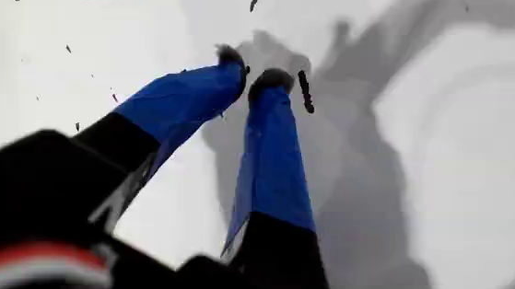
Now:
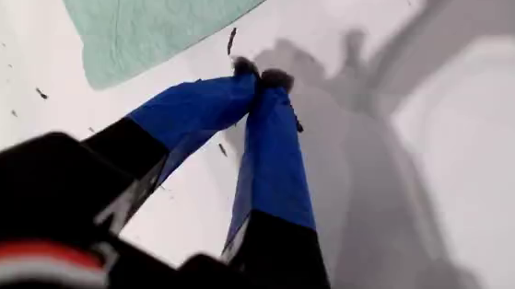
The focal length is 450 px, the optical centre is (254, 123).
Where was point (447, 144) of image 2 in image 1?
[455, 167]
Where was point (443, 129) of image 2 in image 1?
[457, 152]
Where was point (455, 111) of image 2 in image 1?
[474, 139]
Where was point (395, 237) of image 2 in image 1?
[377, 234]
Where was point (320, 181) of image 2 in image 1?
[318, 168]
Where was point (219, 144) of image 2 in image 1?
hidden
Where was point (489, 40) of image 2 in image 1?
out of view
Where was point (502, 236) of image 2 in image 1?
[477, 256]
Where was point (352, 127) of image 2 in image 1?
[367, 126]
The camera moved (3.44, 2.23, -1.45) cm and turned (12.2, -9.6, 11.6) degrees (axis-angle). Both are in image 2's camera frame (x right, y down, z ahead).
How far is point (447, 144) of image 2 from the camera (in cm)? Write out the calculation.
Match in image 1: (455, 167)
Lens distortion: small
With the camera's turn undone = (455, 167) rotated by (-12.2, 9.6, -11.6) degrees = (579, 220)
Disparity in x = 579 − 447 = 132 px
Pixels from centre = 579 − 254 = 325 px
Depth = (focal length × move right − pixels from centre × move ahead) ÷ disparity = (450 × 3.44 − 325 × (-1.45)) ÷ 132 = (1548 − (-471.25)) ÷ 132 = 2019.25 ÷ 132 = 15.3 cm
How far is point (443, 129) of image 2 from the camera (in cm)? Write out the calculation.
Match in image 1: (457, 152)
Lens distortion: small
With the camera's turn undone = (457, 152) rotated by (-12.2, 9.6, -11.6) degrees = (576, 202)
Disparity in x = 576 − 443 = 133 px
Pixels from centre = 576 − 254 = 322 px
Depth = (focal length × move right − pixels from centre × move ahead) ÷ disparity = (450 × 3.44 − 322 × (-1.45)) ÷ 133 = (1548 − (-466.9)) ÷ 133 = 2014.9 ÷ 133 = 15.1 cm
